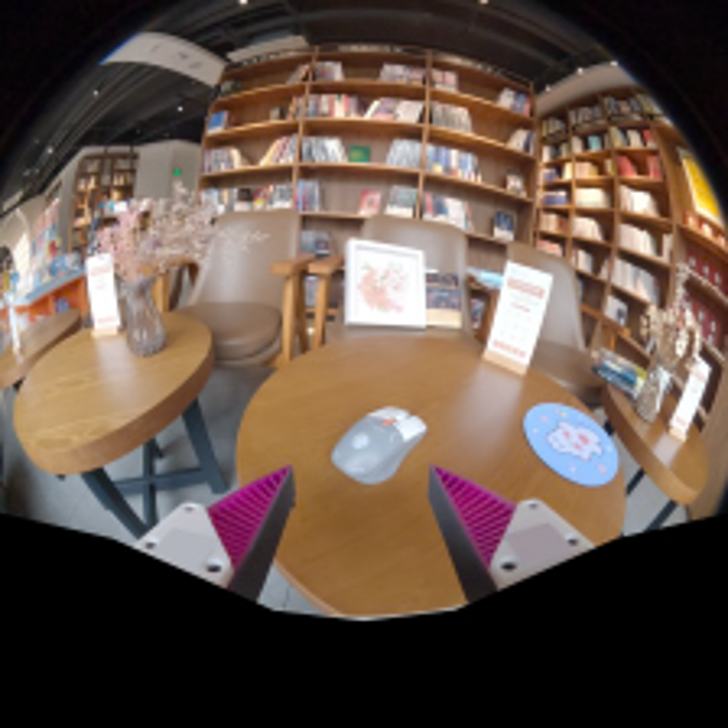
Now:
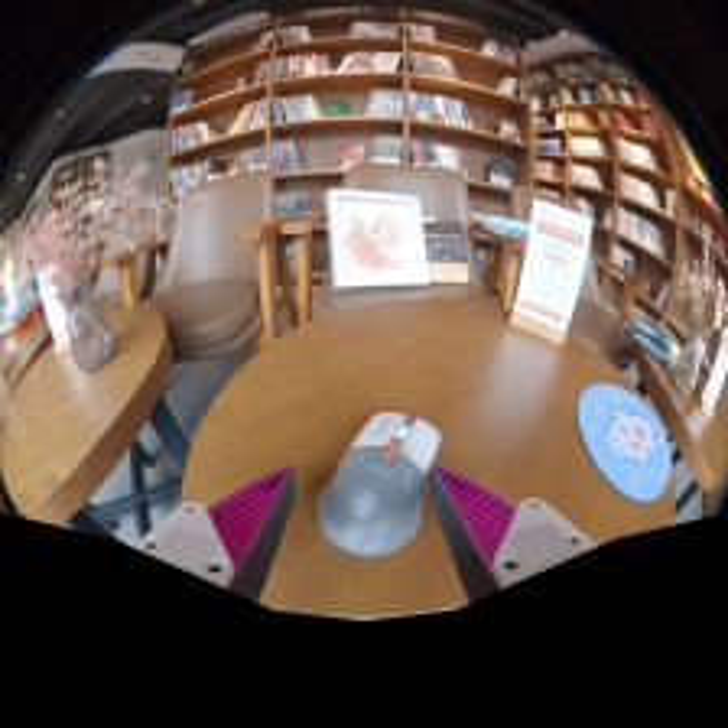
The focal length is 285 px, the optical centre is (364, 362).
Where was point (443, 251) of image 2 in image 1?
[440, 299]
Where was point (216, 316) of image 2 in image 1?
[244, 334]
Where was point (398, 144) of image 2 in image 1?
[412, 195]
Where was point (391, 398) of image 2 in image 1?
[386, 396]
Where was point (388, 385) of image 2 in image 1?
[384, 388]
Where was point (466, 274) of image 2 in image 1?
[458, 320]
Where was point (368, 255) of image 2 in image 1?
[377, 297]
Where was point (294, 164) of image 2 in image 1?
[315, 203]
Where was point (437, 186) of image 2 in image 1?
[441, 241]
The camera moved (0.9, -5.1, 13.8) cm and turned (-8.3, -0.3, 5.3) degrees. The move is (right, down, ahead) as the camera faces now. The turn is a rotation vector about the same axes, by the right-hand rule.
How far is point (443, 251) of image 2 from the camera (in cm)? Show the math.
Same point in image 1: (440, 299)
Lens distortion: too large to triangulate
Estimated depth ≈ 83.4 cm
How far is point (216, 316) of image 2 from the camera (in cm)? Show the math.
Same point in image 1: (244, 334)
Lens distortion: too large to triangulate
Estimated depth ≈ 64.5 cm
